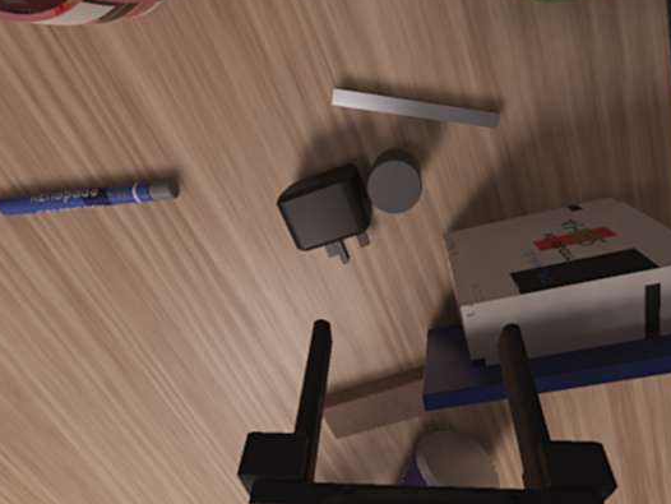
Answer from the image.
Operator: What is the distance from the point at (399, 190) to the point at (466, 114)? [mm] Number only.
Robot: 59
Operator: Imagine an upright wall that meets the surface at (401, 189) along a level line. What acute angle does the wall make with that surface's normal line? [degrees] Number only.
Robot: 0
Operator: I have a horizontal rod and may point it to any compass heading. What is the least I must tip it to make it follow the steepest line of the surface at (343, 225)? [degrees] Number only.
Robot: 0
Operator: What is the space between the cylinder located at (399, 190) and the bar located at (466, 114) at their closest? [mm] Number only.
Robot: 20
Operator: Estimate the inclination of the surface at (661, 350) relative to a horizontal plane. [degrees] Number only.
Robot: 71
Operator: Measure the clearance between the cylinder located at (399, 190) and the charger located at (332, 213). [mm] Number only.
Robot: 5
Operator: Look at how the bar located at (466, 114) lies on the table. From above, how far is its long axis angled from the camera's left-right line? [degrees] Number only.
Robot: 5
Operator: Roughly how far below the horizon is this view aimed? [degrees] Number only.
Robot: 66
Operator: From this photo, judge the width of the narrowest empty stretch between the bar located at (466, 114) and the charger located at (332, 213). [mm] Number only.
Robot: 31
